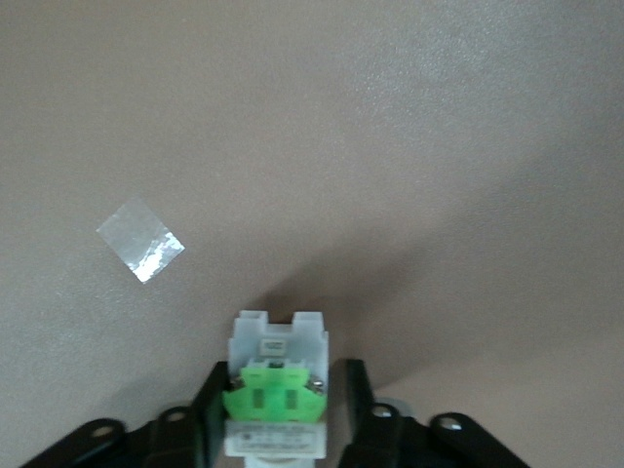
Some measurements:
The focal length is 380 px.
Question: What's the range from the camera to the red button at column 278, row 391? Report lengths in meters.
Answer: 0.125 m

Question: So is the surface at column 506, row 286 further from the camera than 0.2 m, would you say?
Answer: no

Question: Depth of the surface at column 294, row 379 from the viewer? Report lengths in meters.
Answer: 0.124 m

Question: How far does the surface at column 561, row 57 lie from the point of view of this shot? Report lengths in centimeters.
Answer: 13.8 cm

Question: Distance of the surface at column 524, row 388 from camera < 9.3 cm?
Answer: no

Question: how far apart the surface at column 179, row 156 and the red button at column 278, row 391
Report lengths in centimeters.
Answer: 9.4 cm

